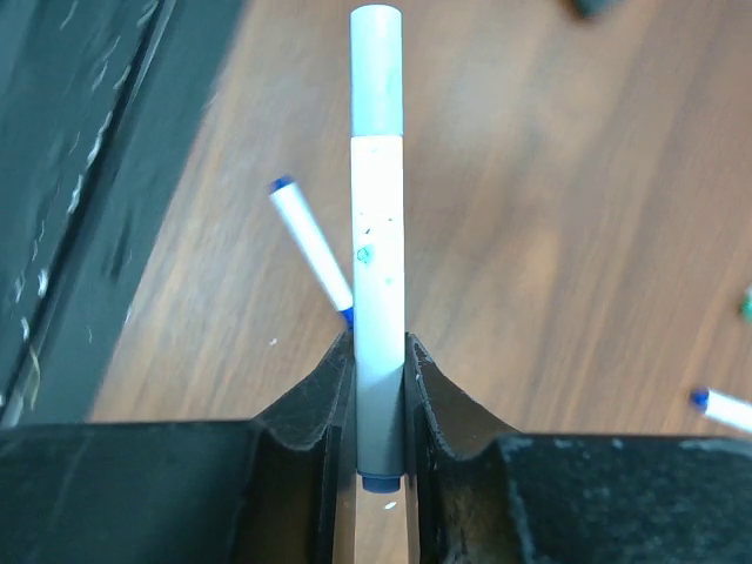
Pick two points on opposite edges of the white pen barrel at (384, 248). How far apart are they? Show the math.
Physical span ≈ 1.2 cm
Endpoints: (354, 249), (404, 248)
Apparent span = √((404 − 354)² + (249 − 248)²) = 50 px
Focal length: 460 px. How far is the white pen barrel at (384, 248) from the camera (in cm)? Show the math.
Distance from the camera = focal length × physical span ÷ apparent span = 460 × 1.2 ÷ 50 = 11.0 cm
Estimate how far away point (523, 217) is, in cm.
25.1
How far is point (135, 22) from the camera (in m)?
0.211
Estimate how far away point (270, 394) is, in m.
0.237
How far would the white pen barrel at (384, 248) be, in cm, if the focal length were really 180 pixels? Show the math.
Distance from the camera = focal length × physical span ÷ apparent span = 180 × 1.2 ÷ 50 = 4.3 cm
